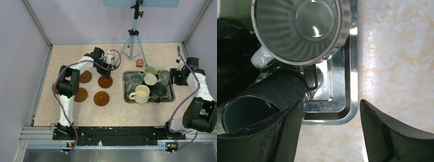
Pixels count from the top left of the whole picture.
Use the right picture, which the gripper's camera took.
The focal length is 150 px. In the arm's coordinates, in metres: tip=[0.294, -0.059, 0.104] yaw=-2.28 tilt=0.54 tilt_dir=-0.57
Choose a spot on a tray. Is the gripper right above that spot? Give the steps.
Tray: pixel (354, 67)
Going straight down, the gripper lands at: (336, 76)
Gap right in the picture ≈ 0.026 m
Gap up in the picture ≈ 0.017 m
Picture right, in the arm's axes = (cos(yaw), sin(yaw)) = (cos(-2.28), sin(-2.28)) = (-0.651, -0.759)
Picture up, in the arm's axes = (-sin(yaw), cos(yaw)) = (0.759, -0.651)
Move = gap right × picture right + gap up × picture up = 0.026 × (-0.651, -0.759) + 0.017 × (0.759, -0.651) = (-0.004, -0.031) m
Target = tip + move = (0.294, -0.059) + (-0.004, -0.031) = (0.290, -0.090) m
Distance to move = √((-0.004)² + (-0.031)²) = 0.031 m
Lined up (within 0.02 m)? 0.031 ≥ 0.02, so no
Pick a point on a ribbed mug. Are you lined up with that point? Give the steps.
Ribbed mug: pixel (299, 27)
Going straight down, the gripper lands at: (336, 76)
Gap right in the picture ≈ -0.053 m
Gap up in the picture ≈ 0.074 m
Picture right, in the arm's axes = (cos(yaw), sin(yaw)) = (cos(-2.28), sin(-2.28)) = (-0.651, -0.759)
Picture up, in the arm's axes = (-sin(yaw), cos(yaw)) = (0.759, -0.651)
Move = gap right × picture right + gap up × picture up = -0.053 × (-0.651, -0.759) + 0.074 × (0.759, -0.651) = (0.091, -0.008) m
Target = tip + move = (0.294, -0.059) + (0.091, -0.008) = (0.385, -0.067) m
Distance to move = √(0.091² + (-0.008)²) = 0.091 m
Lined up (within 0.02 m)? 0.091 ≥ 0.02, so no
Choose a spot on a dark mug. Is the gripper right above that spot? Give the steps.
Dark mug: pixel (249, 114)
Going straight down, the gripper lands at: (336, 76)
Gap right in the picture ≈ -0.105 m
Gap up in the picture ≈ -0.031 m
Picture right, in the arm's axes = (cos(yaw), sin(yaw)) = (cos(-2.28), sin(-2.28)) = (-0.651, -0.759)
Picture up, in the arm's axes = (-sin(yaw), cos(yaw)) = (0.759, -0.651)
Move = gap right × picture right + gap up × picture up = -0.105 × (-0.651, -0.759) + (-0.031) × (0.759, -0.651) = (0.045, 0.100) m
Target = tip + move = (0.294, -0.059) + (0.045, 0.100) = (0.339, 0.041) m
Distance to move = √(0.045² + 0.100²) = 0.110 m
Lined up (within 0.02 m)? 0.110 ≥ 0.02, so no
